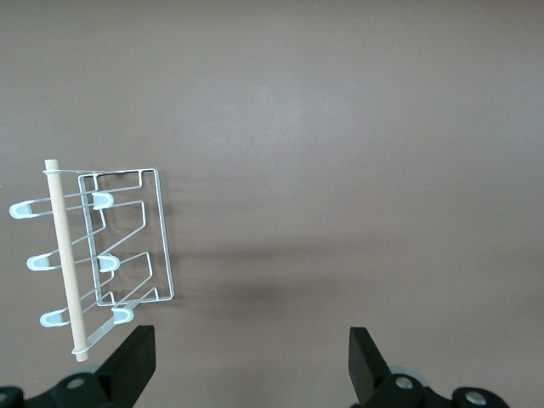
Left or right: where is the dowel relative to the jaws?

left

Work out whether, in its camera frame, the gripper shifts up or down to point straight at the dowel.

up

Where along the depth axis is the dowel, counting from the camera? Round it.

38 cm

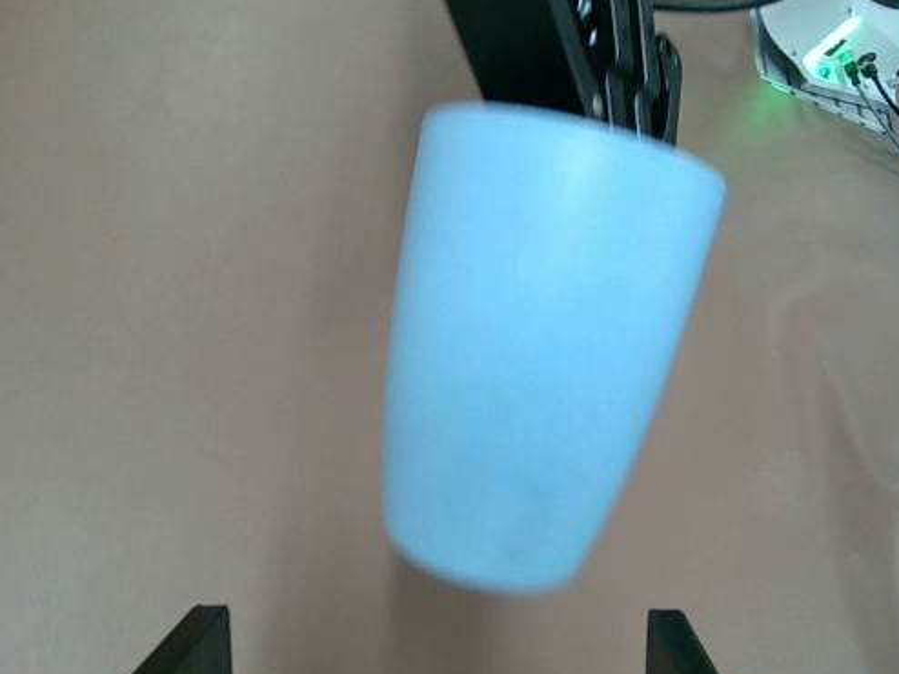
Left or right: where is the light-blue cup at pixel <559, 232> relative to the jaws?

right

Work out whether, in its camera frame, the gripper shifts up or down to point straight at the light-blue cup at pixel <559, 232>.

up

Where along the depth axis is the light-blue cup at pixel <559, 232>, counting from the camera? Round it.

15 cm

